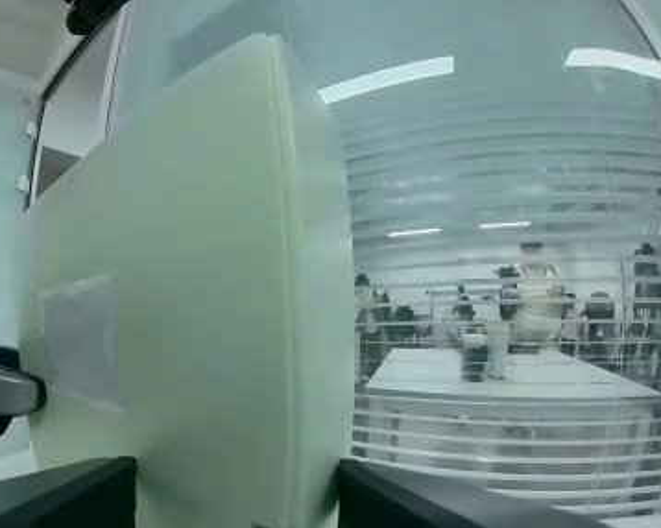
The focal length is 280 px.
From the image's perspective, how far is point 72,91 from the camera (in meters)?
1.066

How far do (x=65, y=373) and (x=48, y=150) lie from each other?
1.829 meters

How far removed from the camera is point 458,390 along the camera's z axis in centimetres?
74.2

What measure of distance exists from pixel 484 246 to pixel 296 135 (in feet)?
2.727

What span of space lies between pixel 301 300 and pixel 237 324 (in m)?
0.018

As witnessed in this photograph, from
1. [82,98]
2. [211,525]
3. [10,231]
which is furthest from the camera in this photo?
[82,98]

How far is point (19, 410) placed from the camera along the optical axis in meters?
0.078

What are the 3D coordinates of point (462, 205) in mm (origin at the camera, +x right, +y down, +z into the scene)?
(365, -165, 797)

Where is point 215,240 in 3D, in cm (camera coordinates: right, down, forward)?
(-3.0, -0.7, 6.9)

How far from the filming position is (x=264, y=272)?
64 mm

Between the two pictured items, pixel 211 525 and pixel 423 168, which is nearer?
pixel 211 525

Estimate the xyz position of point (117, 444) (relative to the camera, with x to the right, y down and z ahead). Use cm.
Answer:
(-7.7, 6.7, 6.9)

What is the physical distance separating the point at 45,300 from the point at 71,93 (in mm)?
1902

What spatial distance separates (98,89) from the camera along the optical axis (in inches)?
47.37

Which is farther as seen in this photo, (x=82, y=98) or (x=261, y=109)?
(x=82, y=98)

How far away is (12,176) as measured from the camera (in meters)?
0.791

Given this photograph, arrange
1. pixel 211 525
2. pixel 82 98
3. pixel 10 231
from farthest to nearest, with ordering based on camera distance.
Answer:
pixel 82 98 > pixel 10 231 > pixel 211 525

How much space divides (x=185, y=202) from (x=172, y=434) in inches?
2.87

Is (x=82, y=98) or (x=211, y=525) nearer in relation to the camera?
(x=211, y=525)

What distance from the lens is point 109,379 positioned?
2.92 inches

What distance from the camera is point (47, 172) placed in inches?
40.07

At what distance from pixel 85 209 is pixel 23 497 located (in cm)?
10.8

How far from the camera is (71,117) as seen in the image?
1.148m
